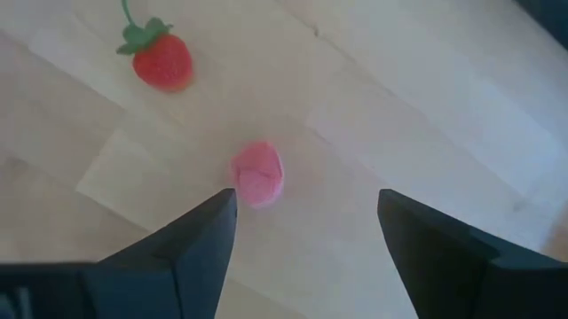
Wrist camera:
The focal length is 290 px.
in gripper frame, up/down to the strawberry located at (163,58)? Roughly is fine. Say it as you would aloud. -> five centimetres up
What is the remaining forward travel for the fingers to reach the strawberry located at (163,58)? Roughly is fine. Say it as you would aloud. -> six centimetres
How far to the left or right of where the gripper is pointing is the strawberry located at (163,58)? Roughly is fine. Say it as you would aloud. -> seven centimetres to the left
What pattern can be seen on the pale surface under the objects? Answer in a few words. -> Wood-like planks
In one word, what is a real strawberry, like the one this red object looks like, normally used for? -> Eating
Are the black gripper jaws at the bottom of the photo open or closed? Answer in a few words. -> Open, with a gap between
